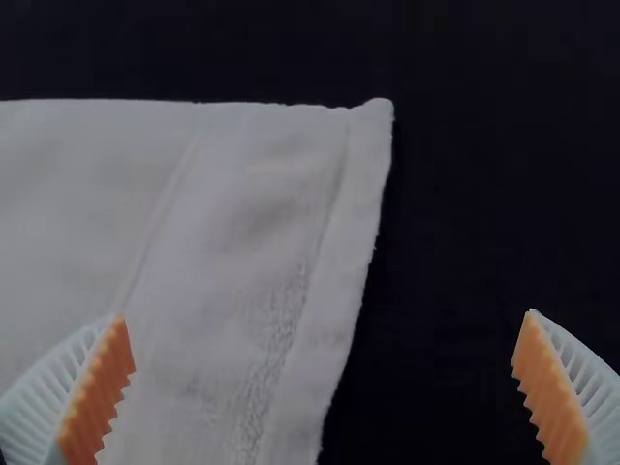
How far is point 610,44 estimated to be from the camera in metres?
0.25

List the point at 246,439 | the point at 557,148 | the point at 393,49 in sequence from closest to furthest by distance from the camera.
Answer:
the point at 246,439, the point at 557,148, the point at 393,49

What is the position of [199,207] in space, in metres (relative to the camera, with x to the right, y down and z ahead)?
(-0.049, -0.015, 0.216)

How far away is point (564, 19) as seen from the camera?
10.57 inches

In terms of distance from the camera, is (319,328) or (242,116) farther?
(242,116)

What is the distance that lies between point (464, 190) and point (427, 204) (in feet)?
0.06

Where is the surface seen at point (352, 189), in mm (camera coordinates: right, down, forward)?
(14, -22, 211)

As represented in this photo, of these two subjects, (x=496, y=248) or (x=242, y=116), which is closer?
(x=496, y=248)

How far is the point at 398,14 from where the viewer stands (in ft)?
0.93

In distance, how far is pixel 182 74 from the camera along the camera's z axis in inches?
11.02

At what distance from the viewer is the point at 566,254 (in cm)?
18.2

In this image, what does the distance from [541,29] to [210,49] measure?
0.645ft

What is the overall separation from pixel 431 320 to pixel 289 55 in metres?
0.17

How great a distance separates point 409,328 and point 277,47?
180 mm

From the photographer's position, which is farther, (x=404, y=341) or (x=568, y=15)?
(x=568, y=15)

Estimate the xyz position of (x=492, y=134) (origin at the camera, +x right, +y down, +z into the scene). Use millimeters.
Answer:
(77, -49, 221)

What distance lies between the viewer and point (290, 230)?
20.4 cm

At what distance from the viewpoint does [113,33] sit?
321 millimetres

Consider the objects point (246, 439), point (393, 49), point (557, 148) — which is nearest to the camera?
point (246, 439)

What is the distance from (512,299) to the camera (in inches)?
6.94

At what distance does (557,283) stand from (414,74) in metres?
0.13

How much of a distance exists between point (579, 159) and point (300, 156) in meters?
0.12

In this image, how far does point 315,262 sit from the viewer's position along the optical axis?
0.636ft
